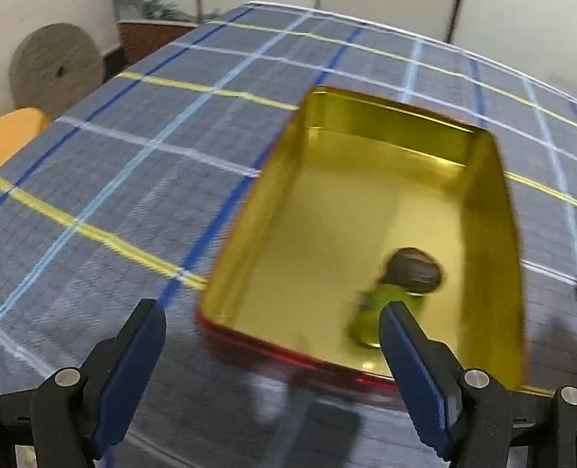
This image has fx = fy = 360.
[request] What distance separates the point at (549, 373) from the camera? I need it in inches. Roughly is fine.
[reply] 8
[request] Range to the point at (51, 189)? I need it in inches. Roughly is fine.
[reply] 11
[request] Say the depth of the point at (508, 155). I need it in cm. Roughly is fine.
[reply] 34
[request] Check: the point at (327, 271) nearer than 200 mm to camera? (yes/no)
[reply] No.
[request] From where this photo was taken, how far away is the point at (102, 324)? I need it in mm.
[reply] 203
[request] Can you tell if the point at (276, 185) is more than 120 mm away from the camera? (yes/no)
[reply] Yes.
